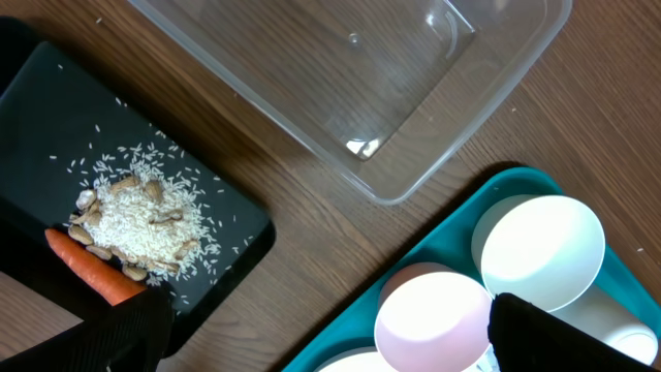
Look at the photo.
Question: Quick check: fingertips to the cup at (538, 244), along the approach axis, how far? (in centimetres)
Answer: About 21.4 centimetres

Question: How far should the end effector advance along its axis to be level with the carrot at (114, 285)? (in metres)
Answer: About 0.170 metres

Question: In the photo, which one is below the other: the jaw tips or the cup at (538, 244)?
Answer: The jaw tips

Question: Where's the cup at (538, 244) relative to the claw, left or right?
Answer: Right

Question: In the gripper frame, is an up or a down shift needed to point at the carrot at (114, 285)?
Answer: Down

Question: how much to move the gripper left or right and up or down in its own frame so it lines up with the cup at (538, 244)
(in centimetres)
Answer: Right by 21.5 centimetres, then down by 13.4 centimetres

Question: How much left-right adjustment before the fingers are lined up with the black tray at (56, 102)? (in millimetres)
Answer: Left by 240 millimetres

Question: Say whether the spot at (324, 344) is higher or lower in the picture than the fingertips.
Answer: Lower

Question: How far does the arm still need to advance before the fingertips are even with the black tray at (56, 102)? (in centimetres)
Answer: About 22.0 centimetres

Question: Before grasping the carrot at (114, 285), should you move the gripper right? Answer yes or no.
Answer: No

